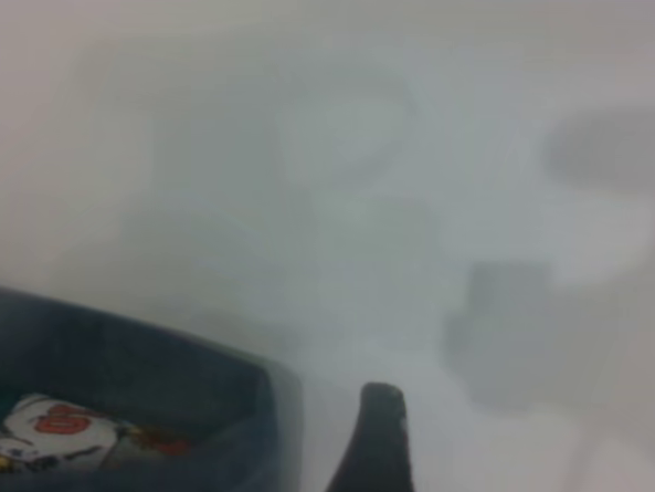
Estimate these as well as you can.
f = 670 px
Input: From the camera, how far is the spot at pixel x=416, y=309, in inches?
Output: 9.9 in
Input: Measure the spot at pixel x=416, y=309 to the spot at pixel x=241, y=237, straight line. (in inches)
Output: 2.9 in
Input: How far is the spot at pixel x=574, y=119 to the spot at pixel x=529, y=209, in inches?
Output: 1.4 in
